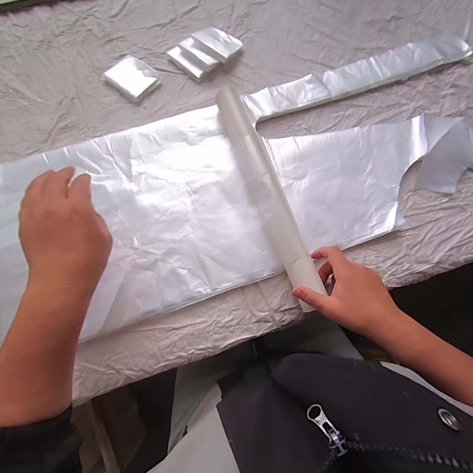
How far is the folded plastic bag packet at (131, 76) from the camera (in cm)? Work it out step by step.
Opposite edges: (116, 63), (150, 91)
Real size ≈ 8.0 cm
Size in pixels = √((150 - 116)² + (91 - 63)²) = 44 px
Focal length ≈ 250 px
Depth = focal length × real size / size in pixels = 250 × 8.0 / 44 = 45.5 cm
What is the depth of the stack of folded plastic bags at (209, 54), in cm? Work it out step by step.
Opposite edges: (180, 69), (228, 34)
Real size ≈ 11.0 cm
Size in pixels = √((228 - 180)² + (69 - 34)²) = 59 px
Depth = focal length × real size / size in pixels = 250 × 11.0 / 59 = 46.6 cm
